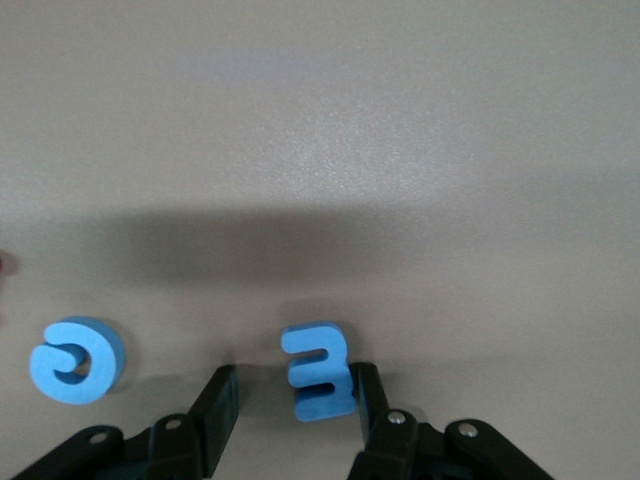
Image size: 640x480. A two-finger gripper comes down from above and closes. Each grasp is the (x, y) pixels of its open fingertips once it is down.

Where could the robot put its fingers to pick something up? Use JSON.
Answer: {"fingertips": [[254, 369], [380, 363]]}

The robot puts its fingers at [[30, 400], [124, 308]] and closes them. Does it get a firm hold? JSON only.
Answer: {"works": true}

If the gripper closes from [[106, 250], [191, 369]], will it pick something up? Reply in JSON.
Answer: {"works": false, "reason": "misses"}

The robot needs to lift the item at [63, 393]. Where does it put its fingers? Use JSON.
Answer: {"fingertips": [[36, 299], [125, 413]]}

